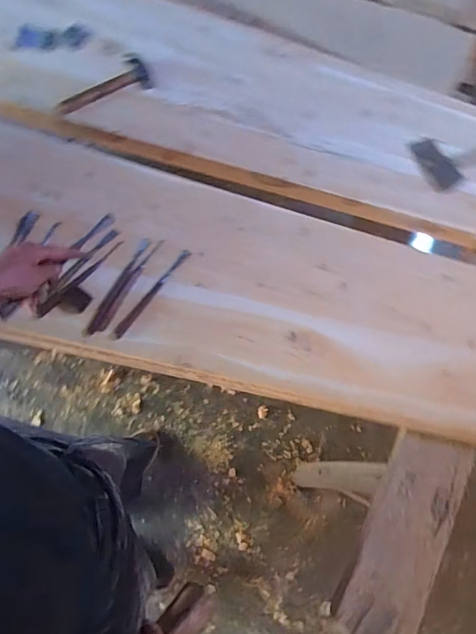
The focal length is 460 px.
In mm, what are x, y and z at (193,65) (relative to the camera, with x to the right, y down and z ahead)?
(-125, -702, 1294)

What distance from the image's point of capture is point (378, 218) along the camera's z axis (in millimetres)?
1201

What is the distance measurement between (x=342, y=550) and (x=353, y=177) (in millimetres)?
1113

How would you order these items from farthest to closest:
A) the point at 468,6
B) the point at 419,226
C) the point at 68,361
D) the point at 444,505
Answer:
the point at 68,361
the point at 468,6
the point at 419,226
the point at 444,505

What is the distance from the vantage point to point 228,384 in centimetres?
102.5

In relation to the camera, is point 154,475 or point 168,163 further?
point 154,475

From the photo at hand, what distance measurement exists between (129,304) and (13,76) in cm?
81.8

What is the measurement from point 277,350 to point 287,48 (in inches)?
35.00

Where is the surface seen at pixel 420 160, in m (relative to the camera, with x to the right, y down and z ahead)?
(0.477, -0.408, 1.213)

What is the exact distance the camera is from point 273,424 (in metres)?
1.551

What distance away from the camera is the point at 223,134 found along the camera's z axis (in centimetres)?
121.9

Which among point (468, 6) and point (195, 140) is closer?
point (195, 140)

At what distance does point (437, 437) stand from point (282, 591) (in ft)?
2.539

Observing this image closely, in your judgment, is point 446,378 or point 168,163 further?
point 168,163

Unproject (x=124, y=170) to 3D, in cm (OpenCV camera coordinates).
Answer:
(-29.2, -37.6, 118.6)

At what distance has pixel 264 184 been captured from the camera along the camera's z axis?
1.209 m

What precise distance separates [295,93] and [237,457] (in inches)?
44.27

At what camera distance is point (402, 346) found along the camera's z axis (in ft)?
3.393

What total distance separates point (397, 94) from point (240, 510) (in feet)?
4.384

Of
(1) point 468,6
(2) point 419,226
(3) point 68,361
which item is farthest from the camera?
(3) point 68,361

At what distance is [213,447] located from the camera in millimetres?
1538

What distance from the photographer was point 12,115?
1.244 metres

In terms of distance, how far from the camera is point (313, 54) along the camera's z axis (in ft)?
4.311
